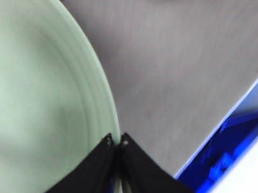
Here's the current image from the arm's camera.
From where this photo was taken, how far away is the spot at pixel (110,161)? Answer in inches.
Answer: The depth is 4.2 inches.
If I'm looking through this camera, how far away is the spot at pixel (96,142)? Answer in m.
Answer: Roughly 0.149 meters from the viewpoint.
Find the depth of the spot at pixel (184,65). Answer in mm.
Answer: The spot at pixel (184,65) sits about 431 millimeters away.
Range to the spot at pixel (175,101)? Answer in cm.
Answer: Close to 42.1 centimeters.
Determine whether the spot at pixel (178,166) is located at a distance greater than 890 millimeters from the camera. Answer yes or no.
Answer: No
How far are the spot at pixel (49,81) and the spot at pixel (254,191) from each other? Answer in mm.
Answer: Around 338 millimeters, point to point.
